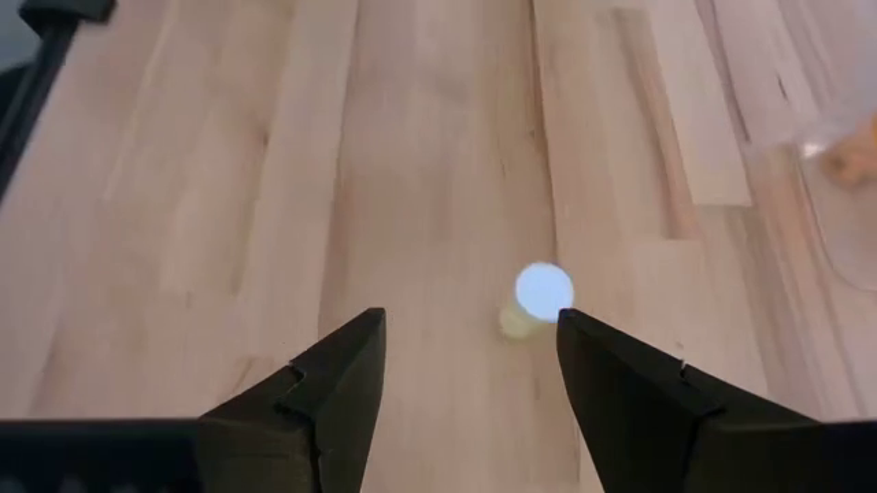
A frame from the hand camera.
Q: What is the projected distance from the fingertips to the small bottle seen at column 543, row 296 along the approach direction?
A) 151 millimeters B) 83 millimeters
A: B
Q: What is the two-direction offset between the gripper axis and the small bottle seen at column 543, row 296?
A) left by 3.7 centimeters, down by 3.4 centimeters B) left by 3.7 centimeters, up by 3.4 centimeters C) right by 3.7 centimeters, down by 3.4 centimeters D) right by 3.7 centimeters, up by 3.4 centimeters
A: C
